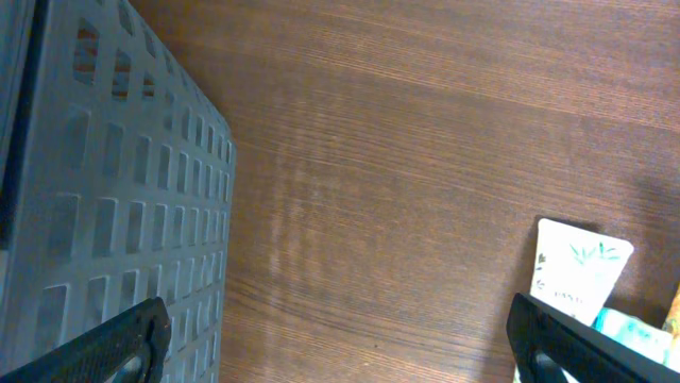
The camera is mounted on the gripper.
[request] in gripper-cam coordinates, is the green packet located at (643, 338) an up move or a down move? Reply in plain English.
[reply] In the wrist camera image, pointing straight at the green packet located at (643, 338) requires the gripper to move down.
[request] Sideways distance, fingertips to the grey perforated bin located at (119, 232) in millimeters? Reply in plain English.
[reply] The left-right offset of the grey perforated bin located at (119, 232) with respect to the end effector is 108 millimetres to the left.
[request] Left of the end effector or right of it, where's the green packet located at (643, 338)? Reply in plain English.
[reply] With respect to the fingers, the green packet located at (643, 338) is located on the right.
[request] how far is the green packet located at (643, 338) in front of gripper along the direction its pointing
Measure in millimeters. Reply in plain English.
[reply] The approach-axis offset between the TCP and the green packet located at (643, 338) is 143 millimetres.
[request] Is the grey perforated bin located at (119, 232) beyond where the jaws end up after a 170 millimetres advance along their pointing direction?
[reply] no
